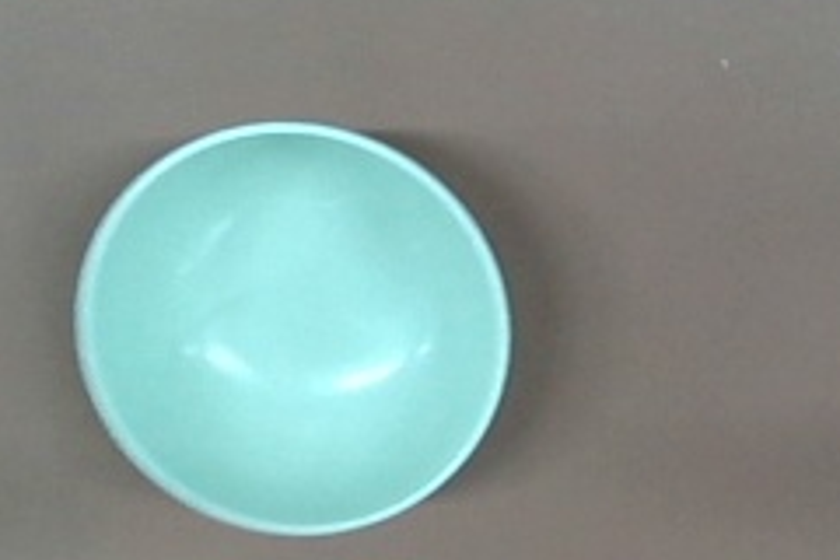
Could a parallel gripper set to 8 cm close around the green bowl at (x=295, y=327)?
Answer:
no
